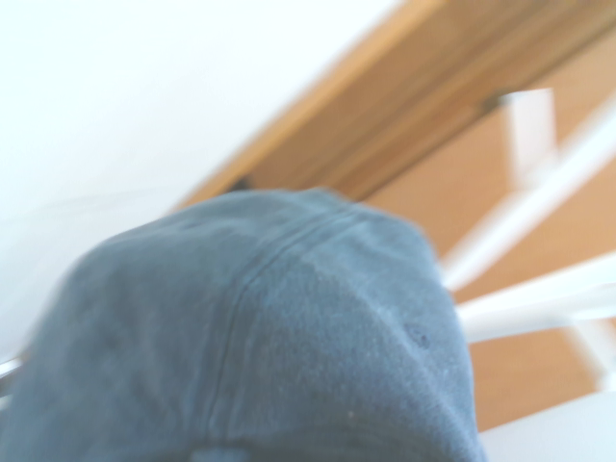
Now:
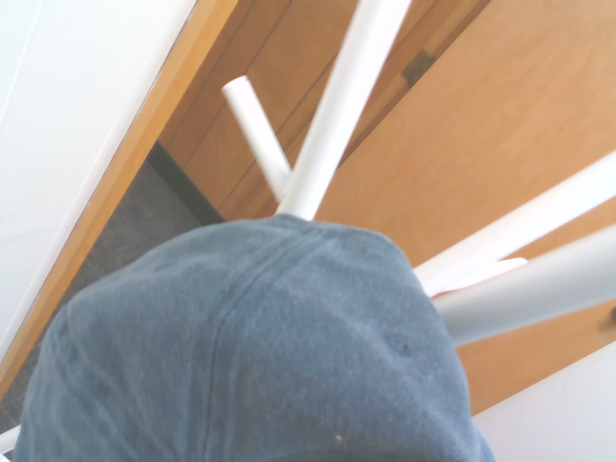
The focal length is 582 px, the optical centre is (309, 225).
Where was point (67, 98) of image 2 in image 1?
[263, 68]
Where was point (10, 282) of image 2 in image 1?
[136, 222]
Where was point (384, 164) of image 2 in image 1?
[446, 180]
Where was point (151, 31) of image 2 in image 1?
[344, 22]
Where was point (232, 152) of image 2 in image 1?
[293, 143]
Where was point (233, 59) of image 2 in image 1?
hidden
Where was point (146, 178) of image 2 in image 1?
hidden
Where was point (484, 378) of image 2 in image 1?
[503, 402]
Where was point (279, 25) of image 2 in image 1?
hidden
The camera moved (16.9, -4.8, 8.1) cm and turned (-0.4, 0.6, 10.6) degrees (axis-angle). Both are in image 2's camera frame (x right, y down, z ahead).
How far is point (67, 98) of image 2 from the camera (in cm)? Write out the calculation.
Same point in image 1: (263, 68)
Lens distortion: small
With the camera's turn undone = (263, 68) rotated by (0.4, -0.6, -10.6) degrees = (228, 75)
Shift in x = 228 - 67 = 161 px
Pixels from centre = 228 - 309 = -81 px
Depth = (focal length × move right - pixels from centre × move ahead) / shift = (582 × 16.9 - (-81) × 8.1) / 161 = (9835.8 - (-656.1)) / 161 = 10491.9 / 161 = 65.2 cm
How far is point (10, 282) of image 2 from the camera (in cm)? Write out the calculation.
Same point in image 1: (136, 222)
Lens distortion: small
With the camera's turn undone = (136, 222) rotated by (0.4, -0.6, -10.6) degrees = (131, 250)
Shift in x = 131 - 10 = 121 px
Pixels from centre = 131 - 309 = -178 px
Depth = (focal length × move right - pixels from centre × move ahead) / shift = (582 × 16.9 - (-178) × 8.1) / 121 = (9835.8 - (-1441.8)) / 121 = 11277.6 / 121 = 93.2 cm
